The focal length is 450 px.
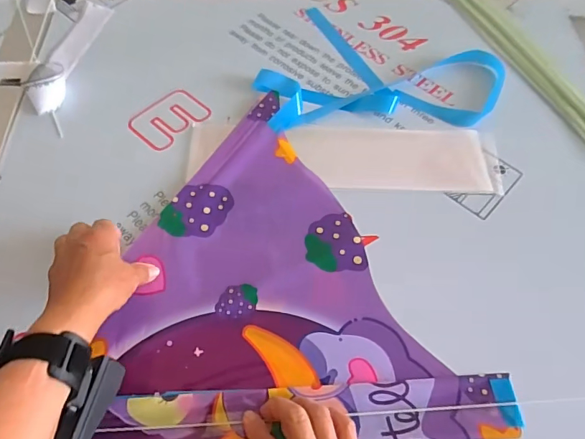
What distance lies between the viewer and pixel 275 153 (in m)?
0.539

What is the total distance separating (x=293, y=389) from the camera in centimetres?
40.6

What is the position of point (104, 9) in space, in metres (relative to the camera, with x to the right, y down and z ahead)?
(-0.287, -0.320, 0.665)

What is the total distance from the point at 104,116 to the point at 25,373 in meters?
0.368

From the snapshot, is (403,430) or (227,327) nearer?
(403,430)

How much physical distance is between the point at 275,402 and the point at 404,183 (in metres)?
0.293

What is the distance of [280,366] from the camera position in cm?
41.8

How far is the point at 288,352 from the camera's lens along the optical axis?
0.425 meters

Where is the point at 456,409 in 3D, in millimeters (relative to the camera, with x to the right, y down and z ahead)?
(145, 169, 406)

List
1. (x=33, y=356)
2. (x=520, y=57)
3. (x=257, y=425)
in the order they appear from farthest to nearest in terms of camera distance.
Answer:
(x=520, y=57), (x=257, y=425), (x=33, y=356)

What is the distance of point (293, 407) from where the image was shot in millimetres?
362

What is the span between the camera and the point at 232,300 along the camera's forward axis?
447mm

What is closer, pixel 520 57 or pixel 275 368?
pixel 275 368

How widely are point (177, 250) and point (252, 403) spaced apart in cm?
17.1

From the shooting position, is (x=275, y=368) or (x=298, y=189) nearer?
(x=275, y=368)

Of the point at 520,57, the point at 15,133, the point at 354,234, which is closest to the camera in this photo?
the point at 354,234

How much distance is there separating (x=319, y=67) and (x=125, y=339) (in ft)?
1.424

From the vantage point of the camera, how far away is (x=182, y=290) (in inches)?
17.69

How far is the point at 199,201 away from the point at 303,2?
394 millimetres

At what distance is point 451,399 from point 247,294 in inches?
8.32

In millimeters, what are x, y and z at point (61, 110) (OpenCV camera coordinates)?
(-297, -140, 559)

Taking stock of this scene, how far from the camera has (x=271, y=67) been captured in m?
0.622

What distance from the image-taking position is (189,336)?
0.430 m
